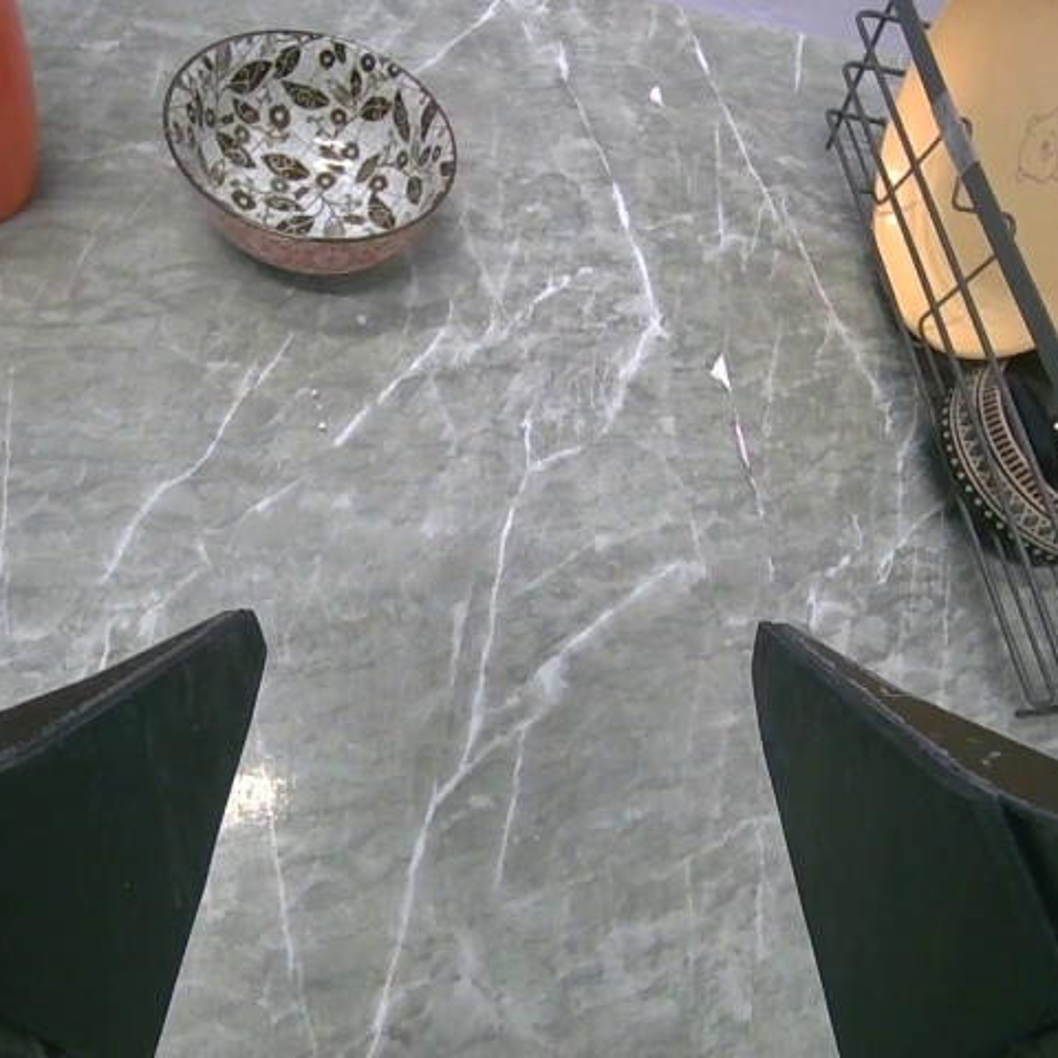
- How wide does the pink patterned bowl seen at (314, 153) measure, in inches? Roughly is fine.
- 5 in.
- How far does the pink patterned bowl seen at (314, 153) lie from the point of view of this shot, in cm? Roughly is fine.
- 40 cm.
